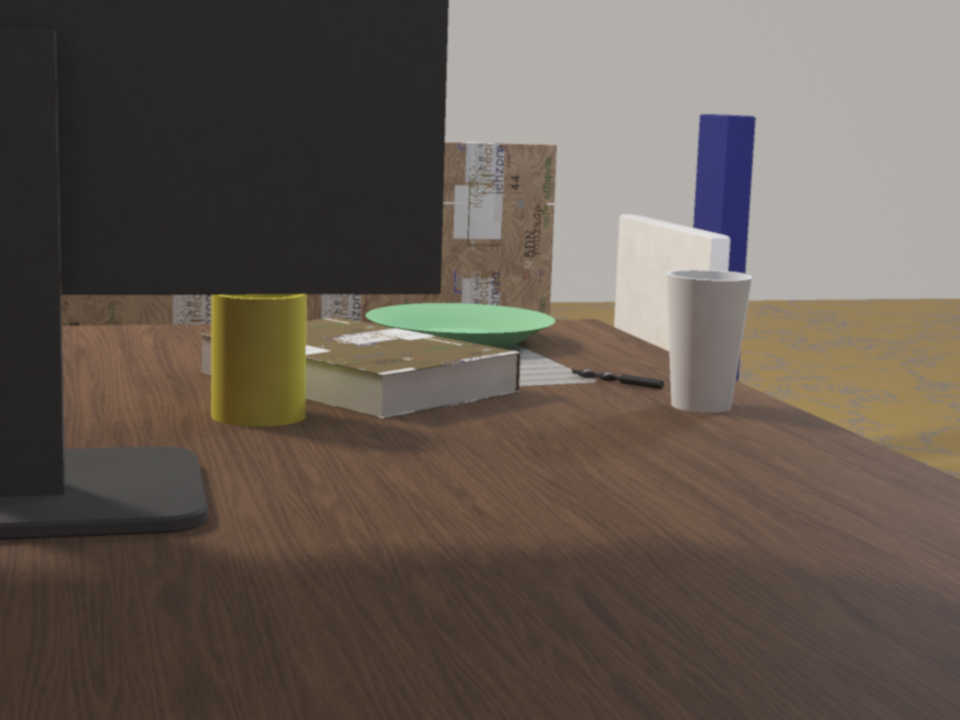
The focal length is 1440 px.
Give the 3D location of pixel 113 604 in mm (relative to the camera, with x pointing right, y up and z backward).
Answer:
(-180, -120, -707)

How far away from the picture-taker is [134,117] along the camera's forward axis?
2.795 feet

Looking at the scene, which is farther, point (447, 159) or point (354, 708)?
point (447, 159)

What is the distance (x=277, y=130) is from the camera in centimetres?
87.3

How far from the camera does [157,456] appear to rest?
952mm

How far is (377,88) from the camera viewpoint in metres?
0.883

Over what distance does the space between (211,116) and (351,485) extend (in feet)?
0.822

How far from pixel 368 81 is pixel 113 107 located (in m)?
0.153

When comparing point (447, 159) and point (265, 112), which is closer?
point (265, 112)

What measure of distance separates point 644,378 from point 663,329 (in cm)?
149.6

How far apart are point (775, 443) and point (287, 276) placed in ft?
1.350

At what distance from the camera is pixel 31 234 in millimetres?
825

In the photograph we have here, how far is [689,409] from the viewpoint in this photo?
46.89 inches

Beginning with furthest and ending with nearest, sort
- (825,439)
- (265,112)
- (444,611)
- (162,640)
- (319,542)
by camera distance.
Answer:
(825,439)
(265,112)
(319,542)
(444,611)
(162,640)

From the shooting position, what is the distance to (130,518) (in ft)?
2.675

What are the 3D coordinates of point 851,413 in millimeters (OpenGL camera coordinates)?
(1058, -152, -4102)

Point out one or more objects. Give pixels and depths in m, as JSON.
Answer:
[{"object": "mug", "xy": [258, 359], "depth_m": 1.078}]

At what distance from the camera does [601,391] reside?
1.260 metres
